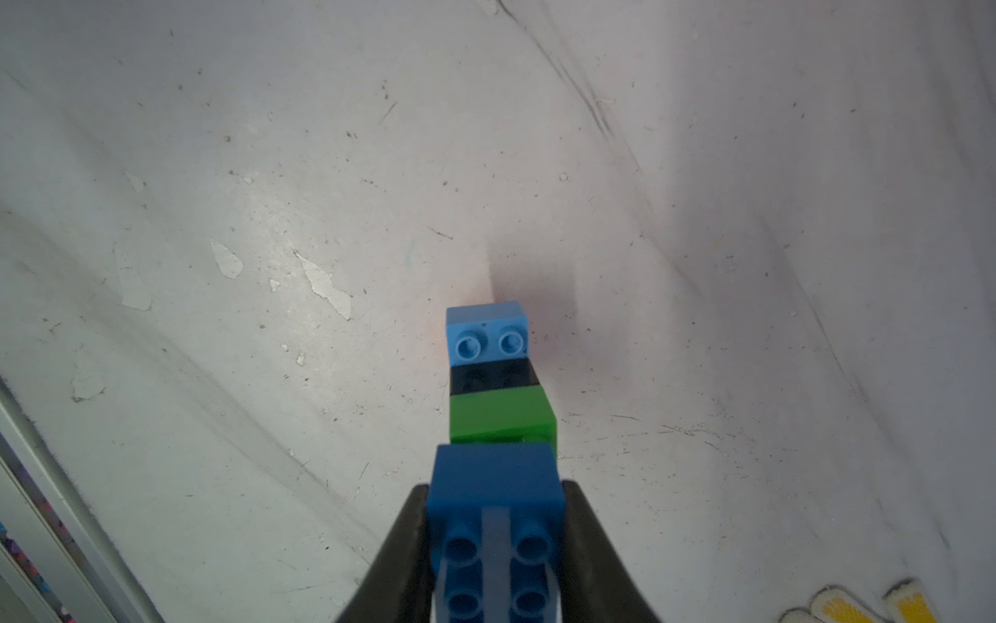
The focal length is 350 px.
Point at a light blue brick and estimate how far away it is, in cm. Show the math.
Pixel: (485, 329)
Endpoints: (446, 337), (528, 328)
Size in the image = √((528 - 446)² + (337 - 328)²) = 82 px
True size ≈ 3.1 cm
Distance = focal length · true size / size in the image = 350 · 3.1 / 82 = 13.2 cm
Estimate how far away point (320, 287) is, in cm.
17.7
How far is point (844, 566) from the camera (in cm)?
29.2
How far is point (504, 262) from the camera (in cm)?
18.3
